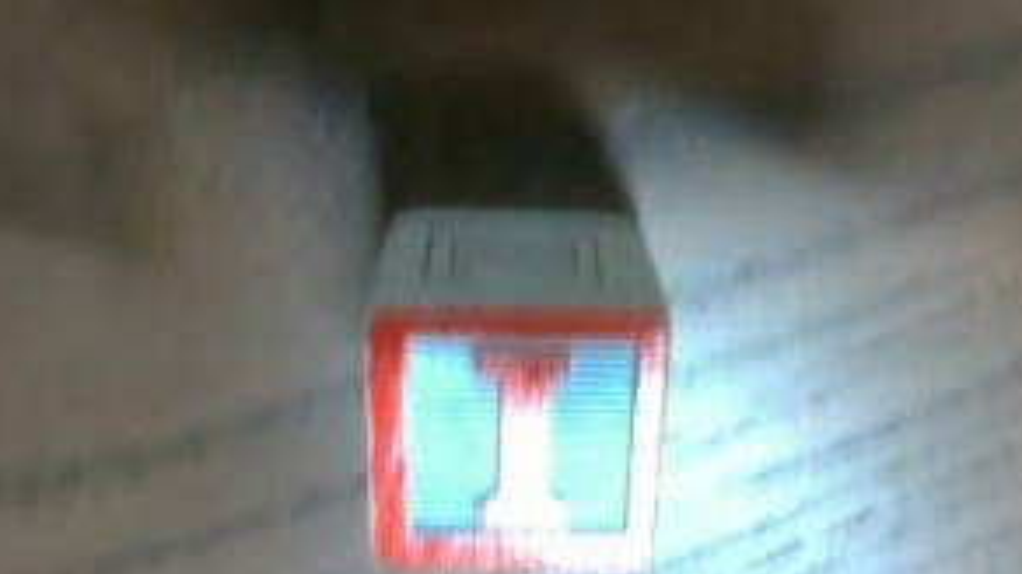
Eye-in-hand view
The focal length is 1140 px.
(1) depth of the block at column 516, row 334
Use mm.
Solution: 109 millimetres.
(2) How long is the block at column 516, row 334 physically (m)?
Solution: 0.042 metres.
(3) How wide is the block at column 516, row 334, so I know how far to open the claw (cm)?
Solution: 2.9 centimetres.
